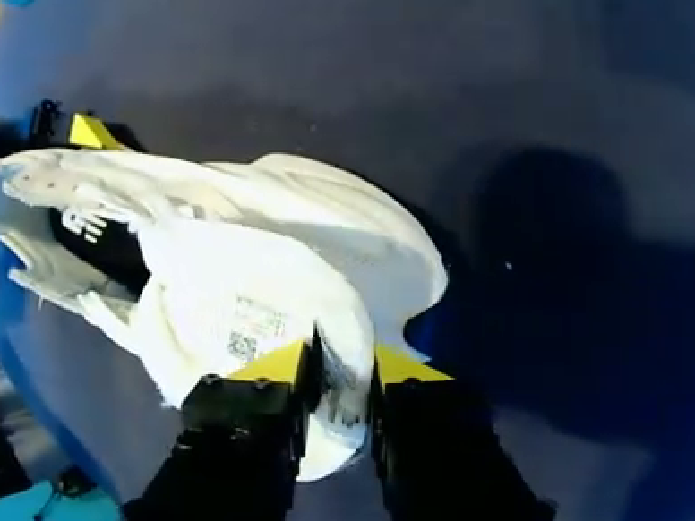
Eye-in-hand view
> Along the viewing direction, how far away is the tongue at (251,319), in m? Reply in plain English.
From where the picture was taken, the tongue at (251,319) is about 0.122 m away.
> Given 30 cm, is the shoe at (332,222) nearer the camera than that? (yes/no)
Yes.
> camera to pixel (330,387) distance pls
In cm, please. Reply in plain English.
Seen from the camera, pixel (330,387) lies at a depth of 11.2 cm.
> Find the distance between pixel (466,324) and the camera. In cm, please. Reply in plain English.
The estimated depth of pixel (466,324) from the camera is 16.7 cm.
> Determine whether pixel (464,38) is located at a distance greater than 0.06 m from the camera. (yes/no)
Yes.
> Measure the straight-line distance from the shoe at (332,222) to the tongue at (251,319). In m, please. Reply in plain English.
The distance from the shoe at (332,222) to the tongue at (251,319) is 0.042 m.
